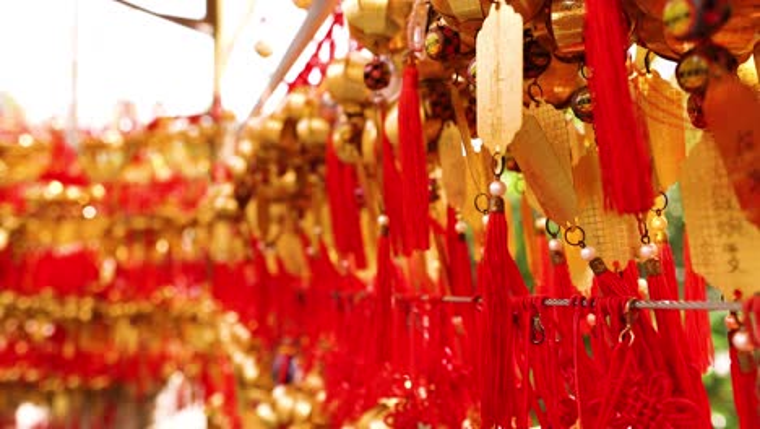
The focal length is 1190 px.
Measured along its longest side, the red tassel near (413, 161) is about 8.6 cm.
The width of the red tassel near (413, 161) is 1.1 cm.
